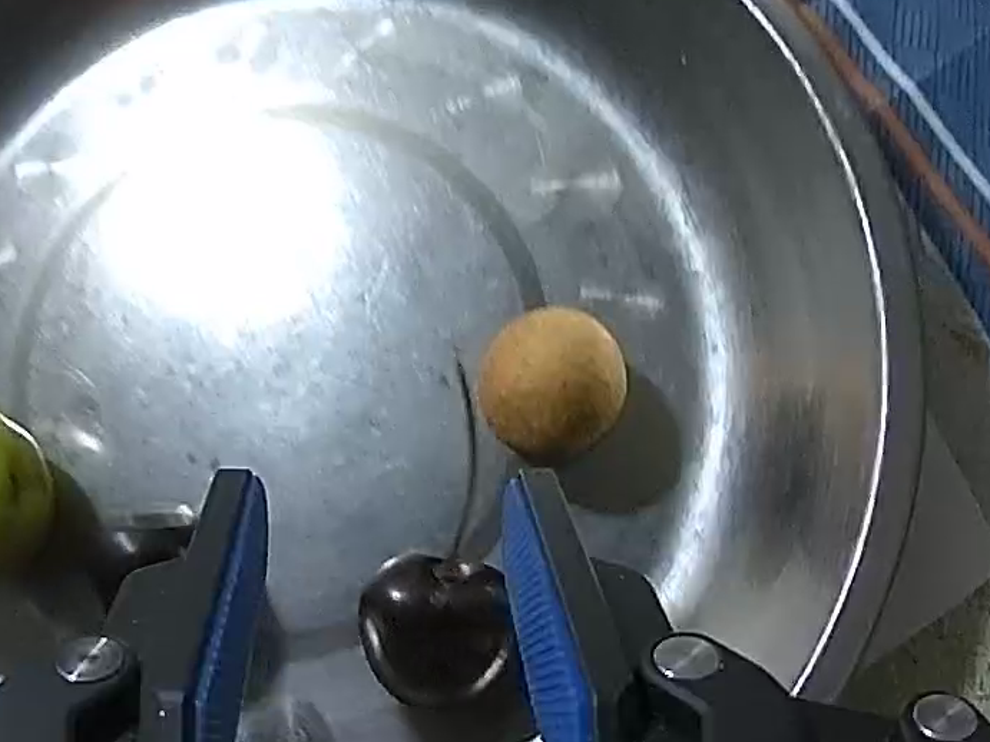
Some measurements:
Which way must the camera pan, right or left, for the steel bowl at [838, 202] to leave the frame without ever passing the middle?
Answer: left
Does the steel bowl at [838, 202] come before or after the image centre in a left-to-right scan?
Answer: after
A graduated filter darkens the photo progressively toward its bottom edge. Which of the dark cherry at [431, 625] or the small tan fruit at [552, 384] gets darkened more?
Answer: the dark cherry
